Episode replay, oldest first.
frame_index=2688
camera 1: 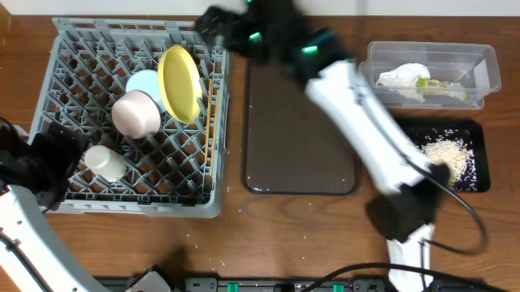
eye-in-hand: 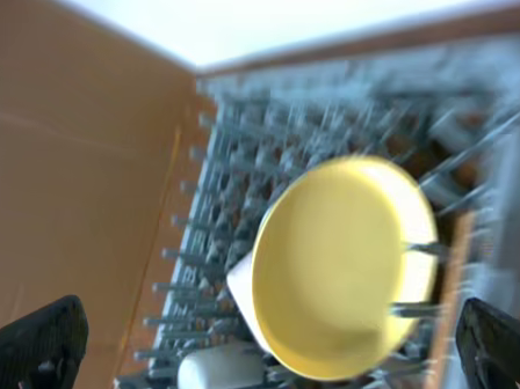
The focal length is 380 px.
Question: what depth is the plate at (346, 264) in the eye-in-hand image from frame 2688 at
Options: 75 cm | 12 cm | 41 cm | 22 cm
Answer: 41 cm

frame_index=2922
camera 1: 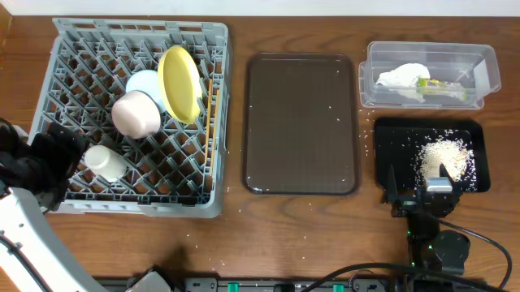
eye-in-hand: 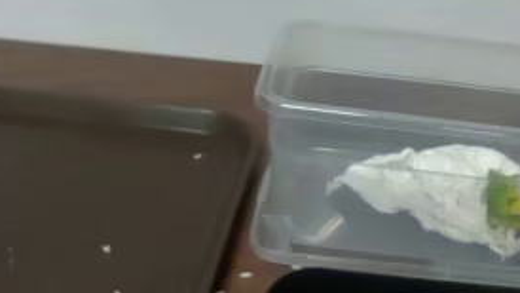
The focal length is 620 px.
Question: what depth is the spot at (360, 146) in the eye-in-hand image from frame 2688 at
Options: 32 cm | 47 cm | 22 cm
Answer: 47 cm

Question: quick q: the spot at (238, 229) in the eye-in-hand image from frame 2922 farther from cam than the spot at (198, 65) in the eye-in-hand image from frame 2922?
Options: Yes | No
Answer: No

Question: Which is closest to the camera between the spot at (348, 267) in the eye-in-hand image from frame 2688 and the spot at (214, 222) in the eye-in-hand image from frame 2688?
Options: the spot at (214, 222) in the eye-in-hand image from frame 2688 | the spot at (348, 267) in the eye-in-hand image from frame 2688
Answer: the spot at (348, 267) in the eye-in-hand image from frame 2688

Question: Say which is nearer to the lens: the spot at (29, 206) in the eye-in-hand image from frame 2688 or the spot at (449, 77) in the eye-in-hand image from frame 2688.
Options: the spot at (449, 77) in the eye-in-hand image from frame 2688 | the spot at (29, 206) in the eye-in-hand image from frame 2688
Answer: the spot at (449, 77) in the eye-in-hand image from frame 2688

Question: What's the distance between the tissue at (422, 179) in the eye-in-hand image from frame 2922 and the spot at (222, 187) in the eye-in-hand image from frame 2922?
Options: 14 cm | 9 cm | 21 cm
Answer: 14 cm

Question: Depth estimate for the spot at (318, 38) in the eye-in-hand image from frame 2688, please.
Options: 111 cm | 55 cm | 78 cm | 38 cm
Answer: 55 cm

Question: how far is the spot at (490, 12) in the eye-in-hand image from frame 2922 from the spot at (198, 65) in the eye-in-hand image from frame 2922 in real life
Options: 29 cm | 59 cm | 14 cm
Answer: 29 cm

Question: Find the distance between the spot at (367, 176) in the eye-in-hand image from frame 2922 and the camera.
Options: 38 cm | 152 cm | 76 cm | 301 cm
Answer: 38 cm

